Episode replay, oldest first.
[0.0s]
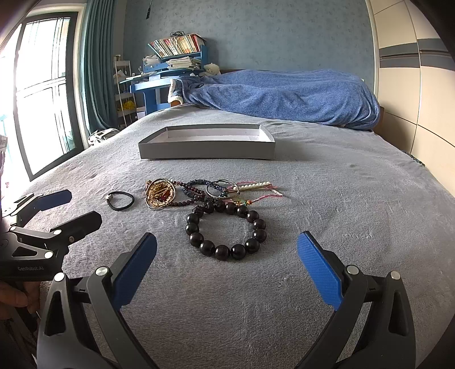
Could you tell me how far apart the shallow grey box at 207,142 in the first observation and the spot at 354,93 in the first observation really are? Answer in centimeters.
~97.1 cm
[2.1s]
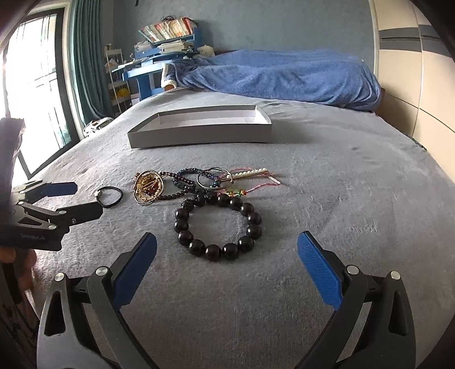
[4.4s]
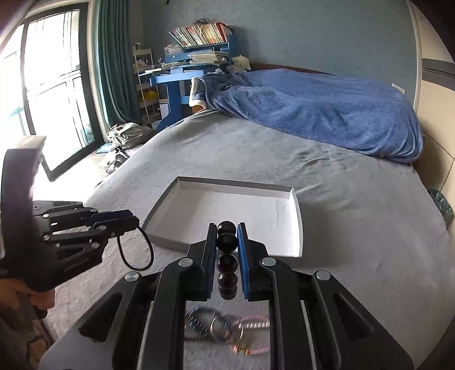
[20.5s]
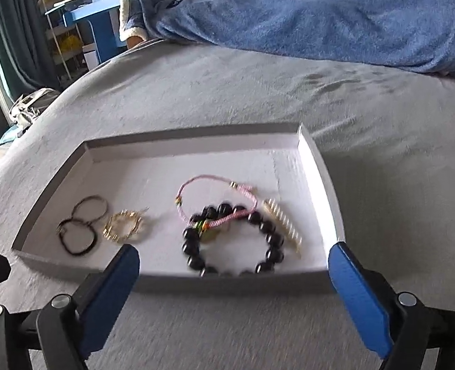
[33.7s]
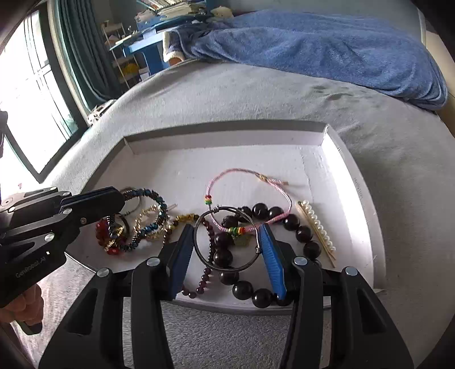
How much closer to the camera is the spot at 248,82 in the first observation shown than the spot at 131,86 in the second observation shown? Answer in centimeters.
66.7 cm
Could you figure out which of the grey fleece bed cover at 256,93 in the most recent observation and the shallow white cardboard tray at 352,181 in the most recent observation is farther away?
The grey fleece bed cover
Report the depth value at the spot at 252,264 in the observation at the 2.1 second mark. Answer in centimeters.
~13.2 cm
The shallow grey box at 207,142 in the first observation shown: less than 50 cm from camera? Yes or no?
Yes
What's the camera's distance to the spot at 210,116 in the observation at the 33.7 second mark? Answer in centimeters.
~29.4 cm
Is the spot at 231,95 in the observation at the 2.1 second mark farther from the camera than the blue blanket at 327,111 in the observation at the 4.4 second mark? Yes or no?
Yes
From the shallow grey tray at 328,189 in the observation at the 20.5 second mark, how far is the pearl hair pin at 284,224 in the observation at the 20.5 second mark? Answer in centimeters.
~5.0 cm
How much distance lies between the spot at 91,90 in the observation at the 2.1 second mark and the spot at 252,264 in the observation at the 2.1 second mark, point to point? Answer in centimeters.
~224.1 cm
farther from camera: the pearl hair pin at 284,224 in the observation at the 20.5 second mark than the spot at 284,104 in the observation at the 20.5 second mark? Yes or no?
No
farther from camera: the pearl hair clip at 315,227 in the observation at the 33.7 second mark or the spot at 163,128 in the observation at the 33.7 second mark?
The spot at 163,128 in the observation at the 33.7 second mark
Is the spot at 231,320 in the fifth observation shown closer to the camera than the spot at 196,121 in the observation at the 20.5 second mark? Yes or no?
Yes
